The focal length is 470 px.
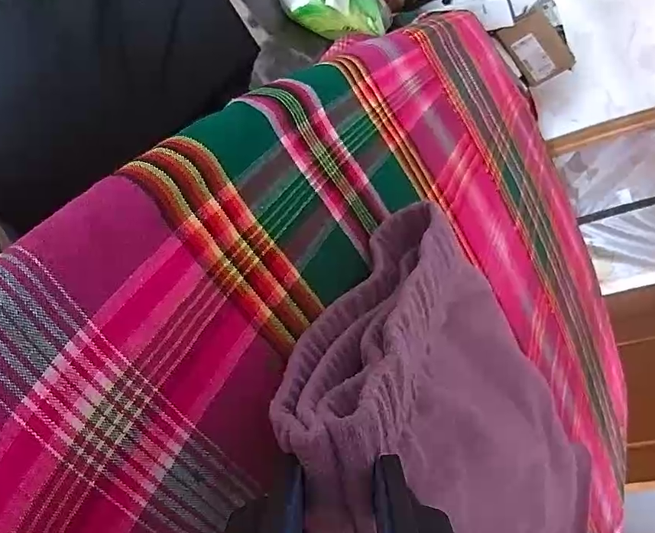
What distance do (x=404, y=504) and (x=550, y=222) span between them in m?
0.50

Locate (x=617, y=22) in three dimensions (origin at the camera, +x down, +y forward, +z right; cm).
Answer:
(-76.7, 106.9, 82.9)

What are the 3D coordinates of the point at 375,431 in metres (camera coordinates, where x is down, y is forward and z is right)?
(0.045, 0.124, 0.013)

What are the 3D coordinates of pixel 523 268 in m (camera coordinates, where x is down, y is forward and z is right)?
(-0.002, 0.380, 0.167)

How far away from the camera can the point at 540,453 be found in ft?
0.80

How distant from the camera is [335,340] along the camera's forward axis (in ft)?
0.54

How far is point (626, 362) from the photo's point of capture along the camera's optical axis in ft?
4.76

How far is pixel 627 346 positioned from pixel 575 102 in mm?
921

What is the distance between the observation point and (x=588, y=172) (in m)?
1.63

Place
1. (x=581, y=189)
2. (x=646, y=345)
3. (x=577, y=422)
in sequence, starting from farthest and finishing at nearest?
(x=581, y=189) → (x=646, y=345) → (x=577, y=422)

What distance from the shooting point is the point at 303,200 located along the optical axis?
0.19 metres

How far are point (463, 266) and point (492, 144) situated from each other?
9.56 inches

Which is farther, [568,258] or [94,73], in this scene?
[568,258]

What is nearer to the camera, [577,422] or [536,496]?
[536,496]

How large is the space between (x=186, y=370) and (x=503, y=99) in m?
0.51

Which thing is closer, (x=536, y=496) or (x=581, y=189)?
(x=536, y=496)

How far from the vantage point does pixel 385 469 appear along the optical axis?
0.349 ft

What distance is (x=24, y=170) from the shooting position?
211 mm

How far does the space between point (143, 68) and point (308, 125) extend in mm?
136

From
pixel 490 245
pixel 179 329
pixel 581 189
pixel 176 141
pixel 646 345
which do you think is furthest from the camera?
pixel 581 189

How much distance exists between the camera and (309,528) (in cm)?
11.7

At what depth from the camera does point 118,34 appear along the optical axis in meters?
0.25

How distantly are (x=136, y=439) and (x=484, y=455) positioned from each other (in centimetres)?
15.5
